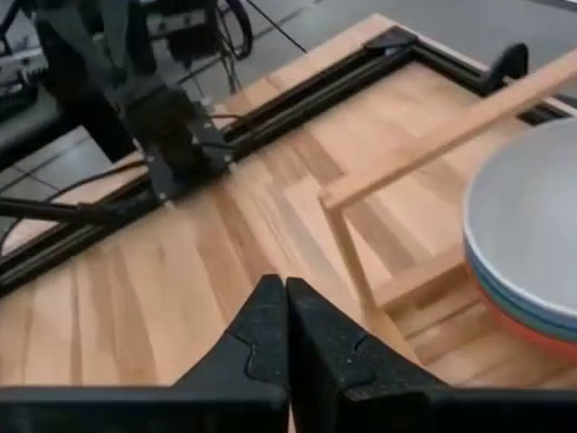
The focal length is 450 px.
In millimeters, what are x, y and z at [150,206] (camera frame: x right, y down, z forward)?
(-208, -14, 652)

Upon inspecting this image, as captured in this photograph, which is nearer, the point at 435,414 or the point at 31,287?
the point at 435,414

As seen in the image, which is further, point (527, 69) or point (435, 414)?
point (527, 69)

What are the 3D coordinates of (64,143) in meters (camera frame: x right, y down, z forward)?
(-0.504, -0.165, 0.958)

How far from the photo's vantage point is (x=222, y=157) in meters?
0.641

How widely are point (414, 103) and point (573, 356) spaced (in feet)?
1.283

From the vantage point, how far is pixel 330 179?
1.878 ft

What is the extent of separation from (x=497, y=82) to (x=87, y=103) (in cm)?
77.4

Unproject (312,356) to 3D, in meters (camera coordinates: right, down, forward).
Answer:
(0.004, 0.022, 0.072)

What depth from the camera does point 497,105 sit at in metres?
0.313

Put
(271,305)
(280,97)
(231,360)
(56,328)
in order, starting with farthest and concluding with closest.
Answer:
(280,97) > (56,328) > (271,305) > (231,360)

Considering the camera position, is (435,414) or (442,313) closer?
(435,414)

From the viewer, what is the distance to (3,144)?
0.883 metres

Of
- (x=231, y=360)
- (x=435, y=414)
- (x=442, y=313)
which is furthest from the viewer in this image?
(x=442, y=313)

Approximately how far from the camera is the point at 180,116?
1.936ft

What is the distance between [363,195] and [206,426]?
282mm

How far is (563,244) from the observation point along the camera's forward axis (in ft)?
1.063

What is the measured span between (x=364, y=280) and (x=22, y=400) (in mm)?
346

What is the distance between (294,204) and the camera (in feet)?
1.854

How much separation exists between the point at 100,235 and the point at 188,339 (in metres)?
0.266

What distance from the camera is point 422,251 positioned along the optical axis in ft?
1.498

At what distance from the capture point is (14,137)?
2.904 feet

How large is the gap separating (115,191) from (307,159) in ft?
1.028
